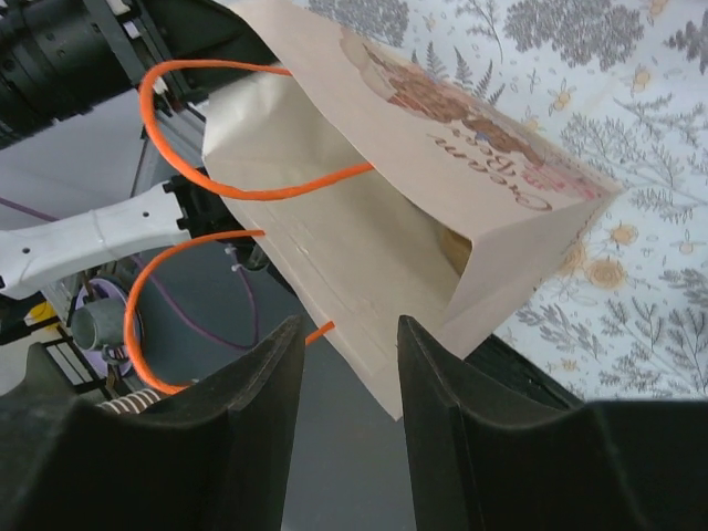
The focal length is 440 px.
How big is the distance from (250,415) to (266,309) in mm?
588

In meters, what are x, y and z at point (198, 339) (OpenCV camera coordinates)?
(-0.268, 0.118, 0.747)

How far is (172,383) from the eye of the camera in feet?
2.659

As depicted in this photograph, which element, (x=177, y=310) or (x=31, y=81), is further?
(x=177, y=310)

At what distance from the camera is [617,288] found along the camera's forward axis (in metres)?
0.396

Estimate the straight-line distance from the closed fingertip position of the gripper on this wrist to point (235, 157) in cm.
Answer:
19.1

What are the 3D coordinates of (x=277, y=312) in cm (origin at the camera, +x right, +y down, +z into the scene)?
(-11.4, 6.2, 64.1)

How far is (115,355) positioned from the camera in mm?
809

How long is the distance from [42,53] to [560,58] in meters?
0.402

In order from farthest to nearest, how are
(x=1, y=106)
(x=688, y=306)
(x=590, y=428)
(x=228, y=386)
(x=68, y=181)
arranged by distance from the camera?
1. (x=68, y=181)
2. (x=688, y=306)
3. (x=1, y=106)
4. (x=228, y=386)
5. (x=590, y=428)

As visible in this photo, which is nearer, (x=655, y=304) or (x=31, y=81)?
(x=31, y=81)

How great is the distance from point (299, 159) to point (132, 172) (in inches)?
23.58

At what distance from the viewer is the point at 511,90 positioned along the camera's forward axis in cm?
42.4

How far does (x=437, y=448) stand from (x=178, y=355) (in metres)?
0.789

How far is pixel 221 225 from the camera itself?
1.684 ft

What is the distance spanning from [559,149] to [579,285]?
131mm

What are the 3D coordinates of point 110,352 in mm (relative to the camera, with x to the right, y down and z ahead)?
(-450, 151, 794)

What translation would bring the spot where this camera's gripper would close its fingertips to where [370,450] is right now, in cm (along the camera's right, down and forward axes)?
(2.2, 22.2, 43.0)

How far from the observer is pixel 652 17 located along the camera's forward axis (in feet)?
1.171

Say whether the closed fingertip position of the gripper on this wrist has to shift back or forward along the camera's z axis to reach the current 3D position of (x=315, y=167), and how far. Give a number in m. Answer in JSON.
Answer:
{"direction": "forward", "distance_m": 0.171}

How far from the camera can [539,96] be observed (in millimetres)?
411

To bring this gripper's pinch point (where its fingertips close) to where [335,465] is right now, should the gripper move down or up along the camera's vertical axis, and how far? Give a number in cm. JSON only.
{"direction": "down", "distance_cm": 25.8}

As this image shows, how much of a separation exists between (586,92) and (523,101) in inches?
2.16

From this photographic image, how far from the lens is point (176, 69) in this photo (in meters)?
0.250

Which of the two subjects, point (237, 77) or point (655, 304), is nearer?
point (237, 77)

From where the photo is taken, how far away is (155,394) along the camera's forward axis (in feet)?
2.261

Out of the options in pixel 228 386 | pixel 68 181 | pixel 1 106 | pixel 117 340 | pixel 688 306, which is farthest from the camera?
pixel 117 340
